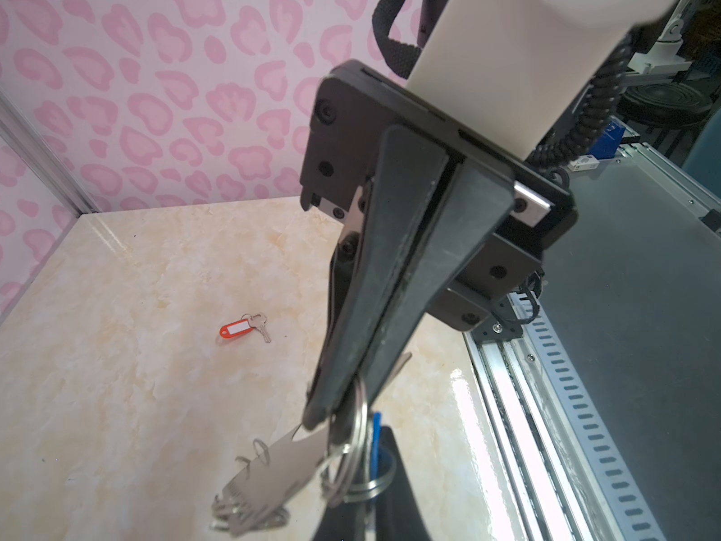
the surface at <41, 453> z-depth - 0.37 meters
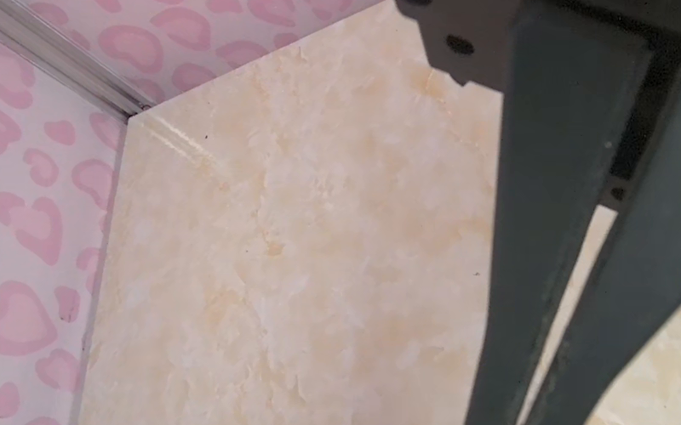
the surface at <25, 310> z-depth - 0.68 meters
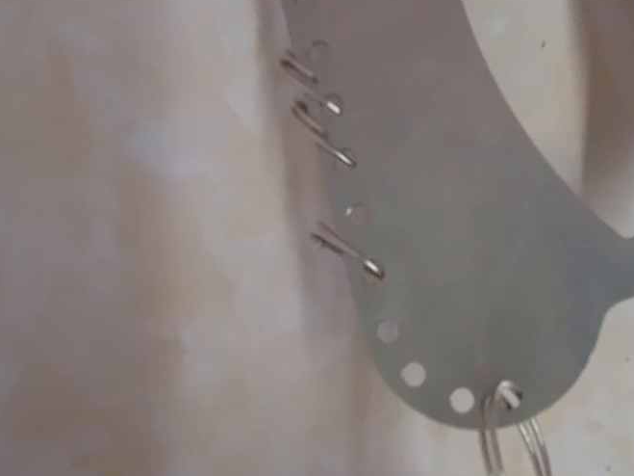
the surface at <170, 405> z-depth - 0.17 meters
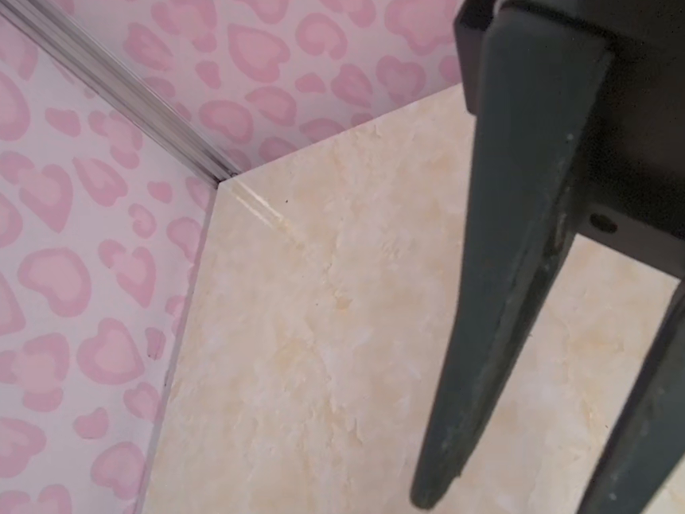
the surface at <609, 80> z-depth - 0.09 meters
